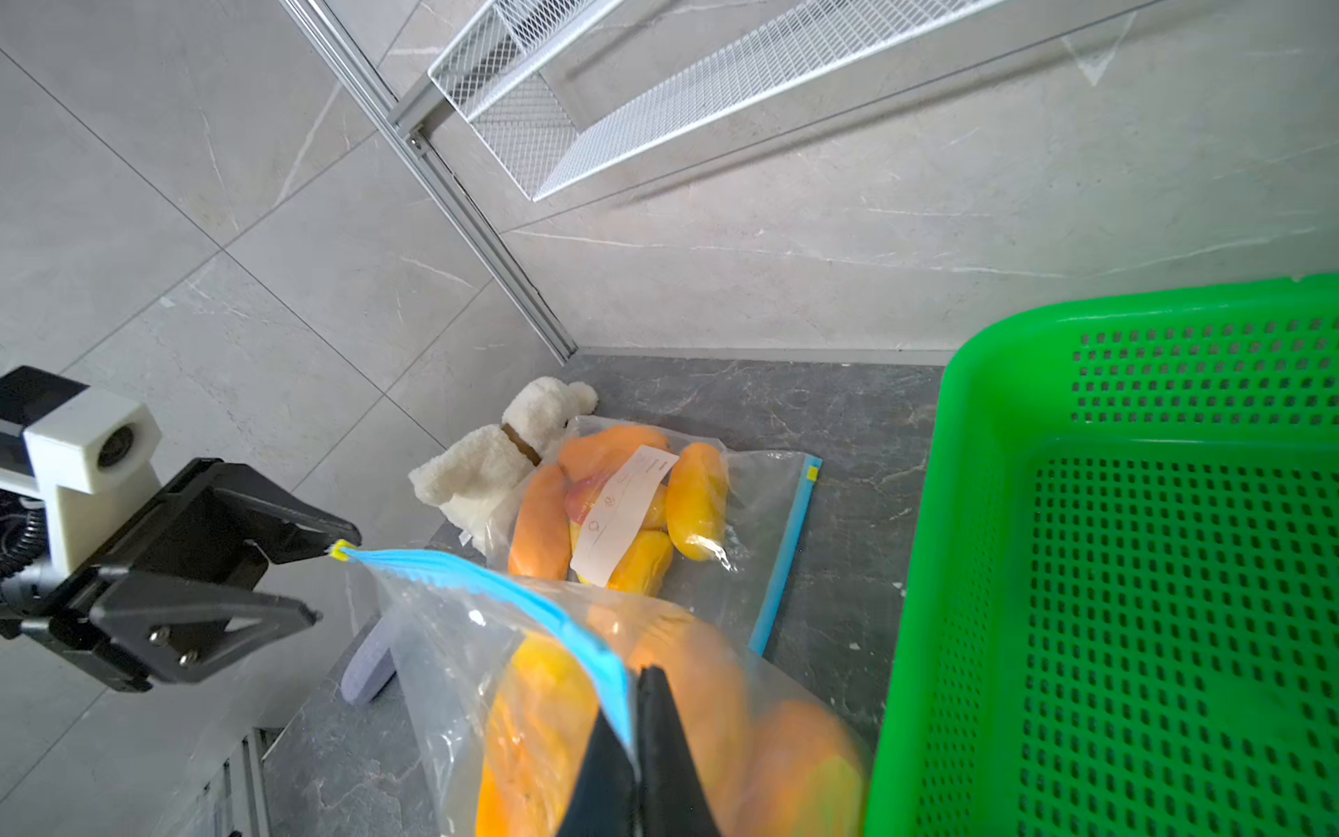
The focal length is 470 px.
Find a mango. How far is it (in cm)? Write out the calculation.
Pixel: (699, 480)
Edge pixels: (695, 559), (698, 442)
Size in the image = √((698 − 695)² + (559 − 442)²) = 117 px
Physical size ≈ 10.7 cm
Depth = focal length × physical size / size in the image = 470 × 10.7 / 117 = 43.0 cm
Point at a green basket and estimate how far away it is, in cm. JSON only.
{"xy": [1118, 660], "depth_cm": 25.6}
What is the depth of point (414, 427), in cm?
77.0
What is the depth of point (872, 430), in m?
0.433
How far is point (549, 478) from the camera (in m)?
0.547
